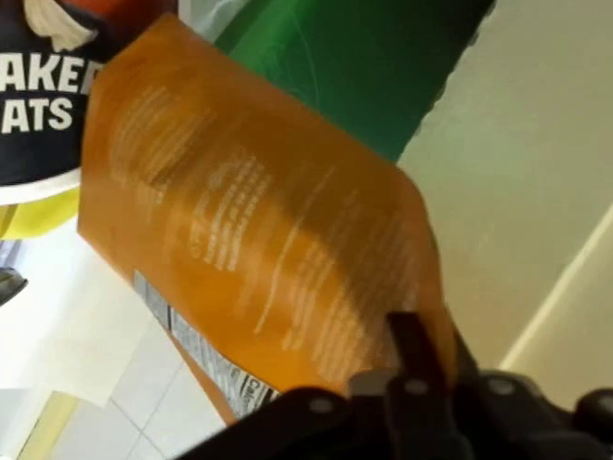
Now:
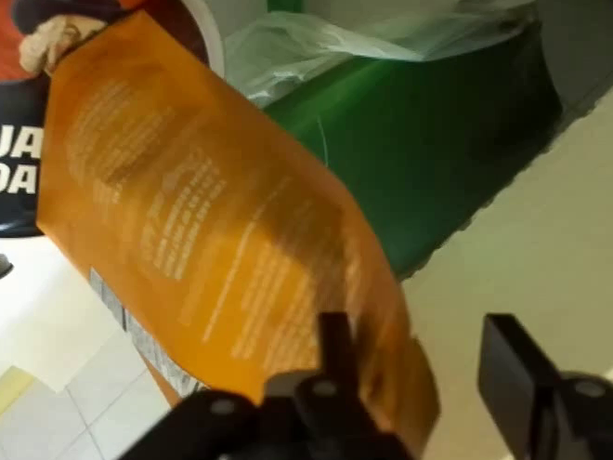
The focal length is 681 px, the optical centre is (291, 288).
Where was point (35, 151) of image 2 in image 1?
[20, 83]
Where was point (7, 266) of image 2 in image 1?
[21, 280]
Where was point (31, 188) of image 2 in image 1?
[24, 125]
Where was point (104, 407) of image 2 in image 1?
[153, 407]
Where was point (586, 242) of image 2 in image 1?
[608, 4]
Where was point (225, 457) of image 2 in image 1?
on the gripper
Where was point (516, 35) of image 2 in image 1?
out of view
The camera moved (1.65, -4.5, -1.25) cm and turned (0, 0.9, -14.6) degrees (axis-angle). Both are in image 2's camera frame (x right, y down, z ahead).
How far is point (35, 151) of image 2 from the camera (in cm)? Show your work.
Same point in image 1: (20, 83)
Lens distortion: small
Without the rotation = (20, 83) rotated by (0, -0.9, 14.6) degrees = (69, 18)
Disparity in y = 18 - 151 = -133 px
Pixels from centre = 18 - 288 = -270 px
Depth = (focal length * move down - pixels from centre * move ahead) / disparity = (681 * (-4.5) - (-270) * (-1.25)) / (-133) = (-3064.5 - 337.5) / (-133) = -3402 / (-133) = 25.6 cm
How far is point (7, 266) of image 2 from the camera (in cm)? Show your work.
Same point in image 1: (21, 280)
Lens distortion: small
Without the rotation = (21, 280) rotated by (0, -0.9, 14.6) degrees = (19, 210)
Disparity in y = 210 - 266 = -56 px
Pixels from centre = 210 - 288 = -78 px
Depth = (focal length * move down - pixels from centre * move ahead) / disparity = (681 * (-4.5) - (-78) * (-1.25)) / (-56) = (-3064.5 - 97.5) / (-56) = -3162 / (-56) = 56.5 cm
